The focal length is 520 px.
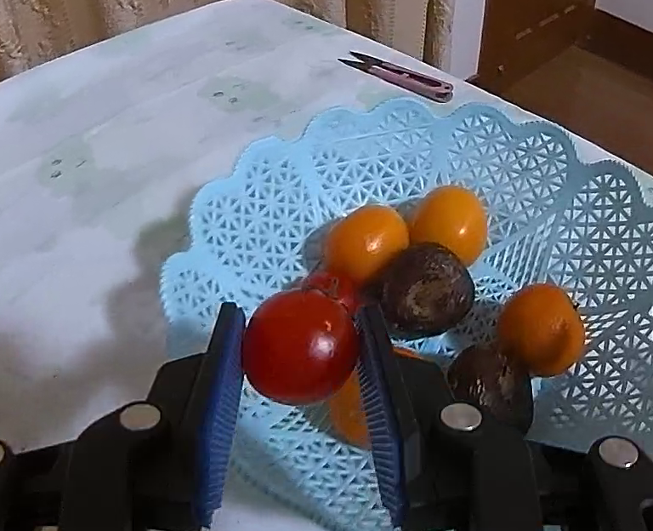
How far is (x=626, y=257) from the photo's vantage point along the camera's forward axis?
21.3 cm

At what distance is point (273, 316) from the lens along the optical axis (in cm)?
11.3

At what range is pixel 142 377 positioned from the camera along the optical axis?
220mm

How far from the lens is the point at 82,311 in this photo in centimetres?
24.2

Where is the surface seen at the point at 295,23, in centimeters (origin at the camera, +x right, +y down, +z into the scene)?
(-2.8, -22.6, 45.3)

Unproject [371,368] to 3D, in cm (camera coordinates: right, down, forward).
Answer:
(0.9, 2.0, 10.2)

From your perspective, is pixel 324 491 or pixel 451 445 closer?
pixel 451 445

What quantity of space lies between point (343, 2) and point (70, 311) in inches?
29.73

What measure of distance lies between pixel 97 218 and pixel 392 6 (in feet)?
2.52

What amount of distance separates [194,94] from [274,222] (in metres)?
0.18

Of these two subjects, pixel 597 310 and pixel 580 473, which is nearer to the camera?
pixel 580 473

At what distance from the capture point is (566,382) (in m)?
0.20

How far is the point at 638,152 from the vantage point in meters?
1.58

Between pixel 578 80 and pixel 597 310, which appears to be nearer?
pixel 597 310

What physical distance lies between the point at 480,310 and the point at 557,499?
0.562 feet

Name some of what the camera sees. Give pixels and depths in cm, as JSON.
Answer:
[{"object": "blue basket", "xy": [602, 208], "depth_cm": 22.7}, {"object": "red tomato", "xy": [300, 358], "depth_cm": 11.0}]

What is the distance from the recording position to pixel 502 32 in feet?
5.02

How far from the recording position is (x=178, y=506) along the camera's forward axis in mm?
67
